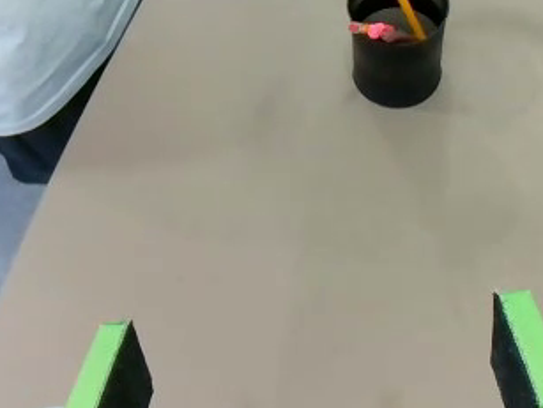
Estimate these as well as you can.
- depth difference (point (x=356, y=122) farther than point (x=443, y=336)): 7.9 cm
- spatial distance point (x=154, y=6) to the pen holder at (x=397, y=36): 29.4 cm
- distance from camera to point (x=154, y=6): 65.4 cm
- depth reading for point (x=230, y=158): 57.4 cm
